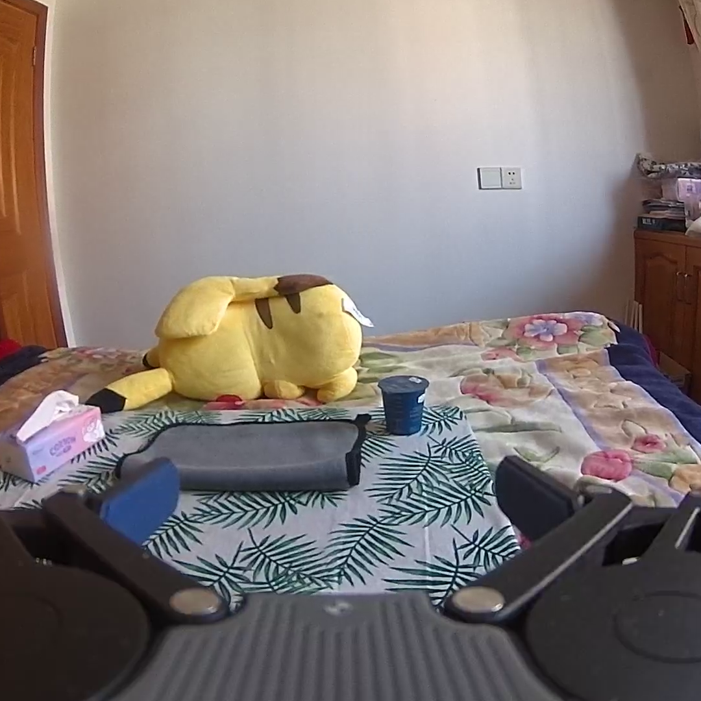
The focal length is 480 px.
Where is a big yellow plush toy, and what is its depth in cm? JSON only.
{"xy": [273, 336], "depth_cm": 83.1}
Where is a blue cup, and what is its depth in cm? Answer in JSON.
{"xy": [403, 392], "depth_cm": 61.1}
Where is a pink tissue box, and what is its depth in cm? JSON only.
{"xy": [50, 448], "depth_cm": 54.6}
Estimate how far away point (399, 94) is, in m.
1.61
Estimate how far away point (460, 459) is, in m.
0.55
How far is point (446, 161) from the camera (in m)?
1.66
